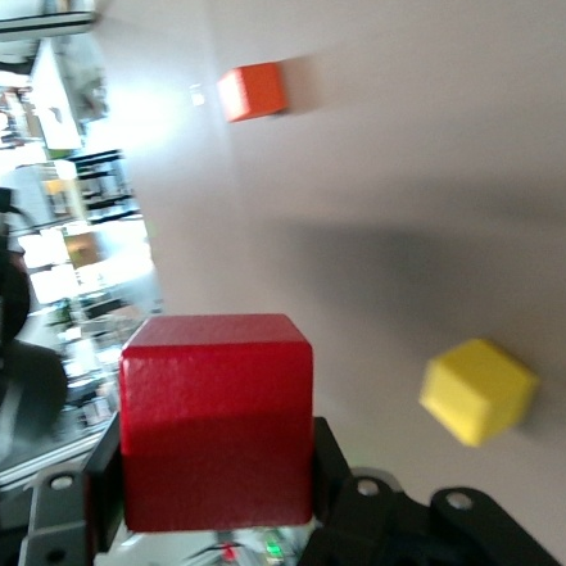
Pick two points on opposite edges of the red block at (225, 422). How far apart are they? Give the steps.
Actual size ≈ 5.2 cm
Edges: (121, 424), (313, 421)
Apparent size = sqrt((313 - 121)^2 + (424 - 421)^2) = 192 px
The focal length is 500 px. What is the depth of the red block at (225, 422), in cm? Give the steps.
Depth = focal length * actual size / apparent size = 500 * 5.2 / 192 = 13.5 cm
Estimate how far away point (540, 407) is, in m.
0.343
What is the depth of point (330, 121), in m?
0.467
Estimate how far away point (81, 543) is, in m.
0.089
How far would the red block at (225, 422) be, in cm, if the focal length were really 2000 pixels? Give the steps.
Depth = focal length * actual size / apparent size = 2000 * 5.2 / 192 = 54.2 cm
